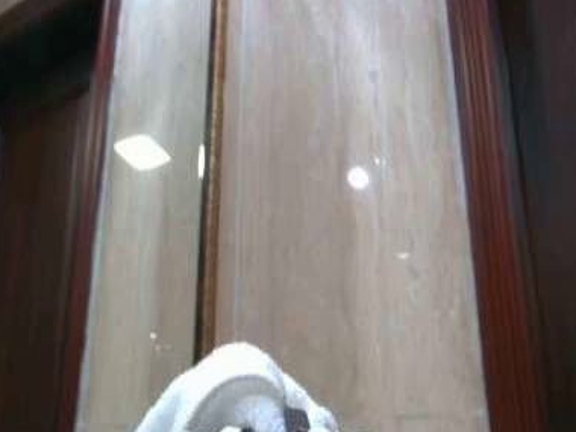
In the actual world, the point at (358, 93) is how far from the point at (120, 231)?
The distance is about 54.0 centimetres.
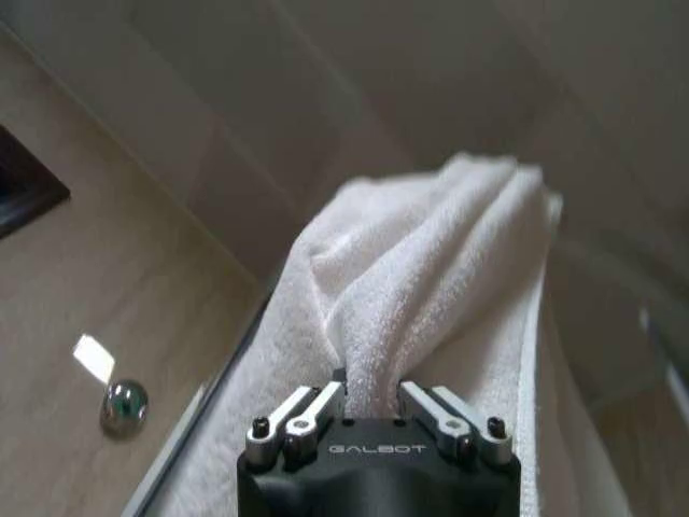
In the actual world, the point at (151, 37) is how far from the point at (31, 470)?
The distance is about 80.8 centimetres.
